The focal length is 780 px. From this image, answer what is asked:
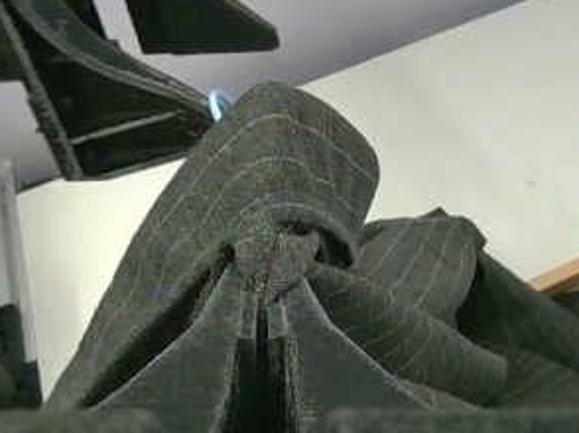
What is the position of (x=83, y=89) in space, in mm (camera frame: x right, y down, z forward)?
(-87, -54, 322)

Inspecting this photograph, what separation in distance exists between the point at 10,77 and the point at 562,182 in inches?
21.02

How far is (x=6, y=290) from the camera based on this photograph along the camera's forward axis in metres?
0.76

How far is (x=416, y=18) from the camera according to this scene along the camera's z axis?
2.962ft

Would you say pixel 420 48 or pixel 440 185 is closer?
pixel 440 185

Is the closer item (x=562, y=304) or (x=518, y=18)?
(x=562, y=304)

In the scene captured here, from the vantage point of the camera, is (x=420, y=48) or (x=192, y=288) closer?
(x=192, y=288)

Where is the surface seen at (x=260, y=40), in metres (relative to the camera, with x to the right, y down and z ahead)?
(-0.015, -0.093, 0.404)

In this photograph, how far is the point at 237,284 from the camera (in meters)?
0.13

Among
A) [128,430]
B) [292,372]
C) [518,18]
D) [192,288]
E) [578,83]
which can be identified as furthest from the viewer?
[518,18]

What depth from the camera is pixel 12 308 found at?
2.428 ft

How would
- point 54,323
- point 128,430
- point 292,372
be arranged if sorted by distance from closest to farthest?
point 128,430
point 292,372
point 54,323

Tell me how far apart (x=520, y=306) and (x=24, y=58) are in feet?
1.39

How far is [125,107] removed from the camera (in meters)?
0.33

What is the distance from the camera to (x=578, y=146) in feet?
2.45

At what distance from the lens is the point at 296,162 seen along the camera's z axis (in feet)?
0.55

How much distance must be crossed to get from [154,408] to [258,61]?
818mm

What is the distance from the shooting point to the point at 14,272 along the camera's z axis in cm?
77.4

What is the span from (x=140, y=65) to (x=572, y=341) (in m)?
0.41

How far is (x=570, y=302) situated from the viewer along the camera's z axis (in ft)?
2.10

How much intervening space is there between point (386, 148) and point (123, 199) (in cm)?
27.9

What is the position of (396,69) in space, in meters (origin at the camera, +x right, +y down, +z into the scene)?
(0.118, -0.162, 0.854)

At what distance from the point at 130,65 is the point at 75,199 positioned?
0.53 m
